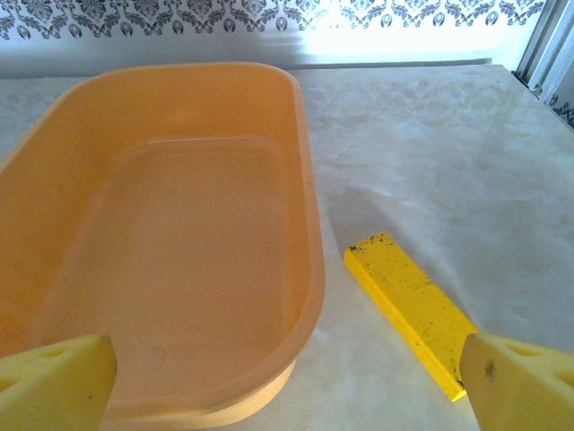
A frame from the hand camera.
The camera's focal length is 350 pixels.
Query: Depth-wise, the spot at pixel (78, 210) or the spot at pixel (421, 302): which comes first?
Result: the spot at pixel (421, 302)
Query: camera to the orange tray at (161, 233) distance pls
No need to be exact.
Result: about 0.23 m
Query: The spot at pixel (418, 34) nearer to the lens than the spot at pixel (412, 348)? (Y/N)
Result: N
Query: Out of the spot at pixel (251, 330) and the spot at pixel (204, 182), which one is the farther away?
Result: the spot at pixel (204, 182)
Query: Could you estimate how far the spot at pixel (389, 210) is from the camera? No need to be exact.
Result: about 0.25 m
